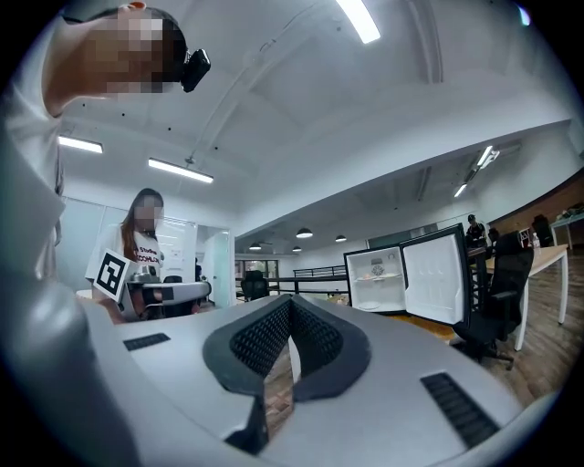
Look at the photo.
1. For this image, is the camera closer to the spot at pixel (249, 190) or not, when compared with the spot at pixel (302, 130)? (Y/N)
N.
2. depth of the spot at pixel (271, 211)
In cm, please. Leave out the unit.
291
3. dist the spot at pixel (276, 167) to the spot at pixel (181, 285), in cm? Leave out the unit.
336
